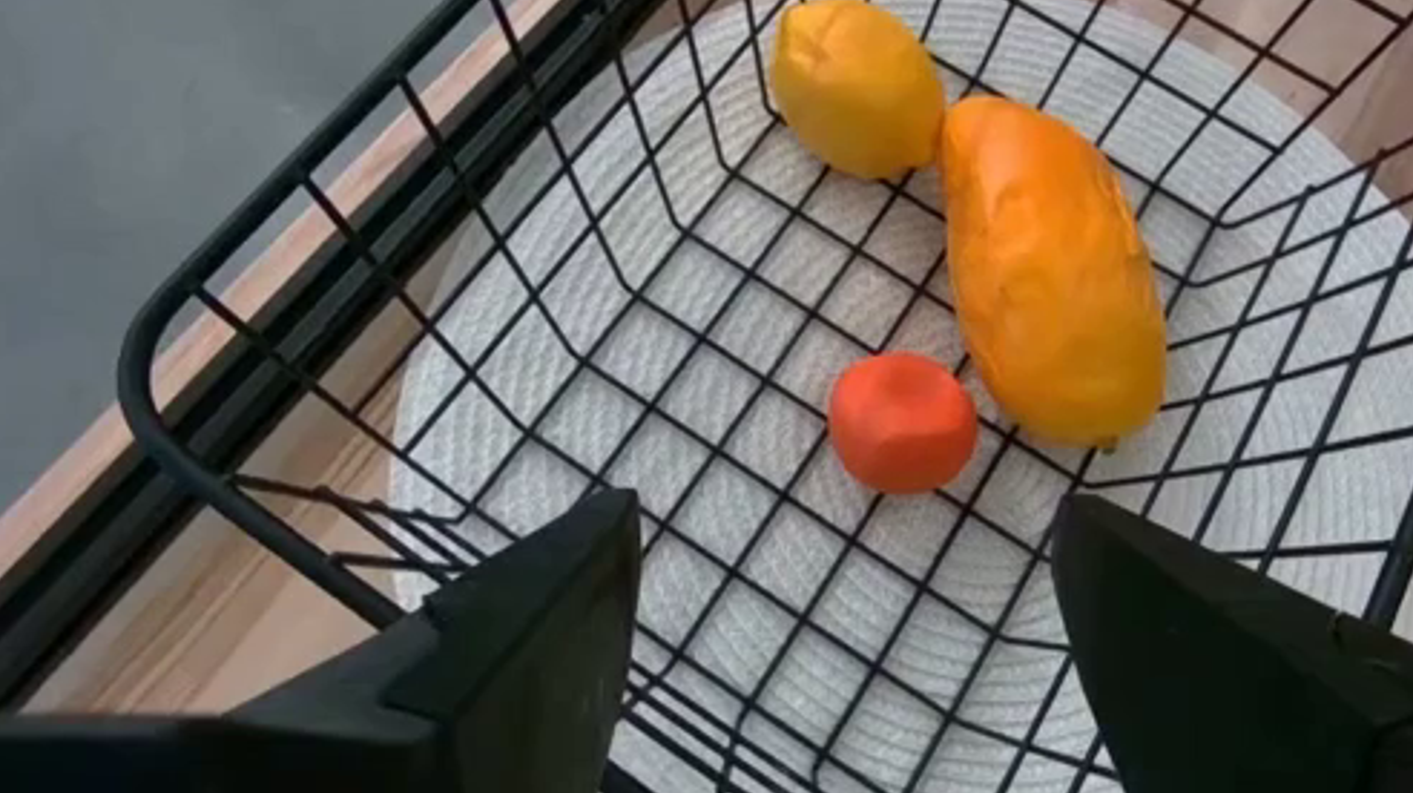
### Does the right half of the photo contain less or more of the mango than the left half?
More.

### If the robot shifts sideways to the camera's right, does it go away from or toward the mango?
Toward.

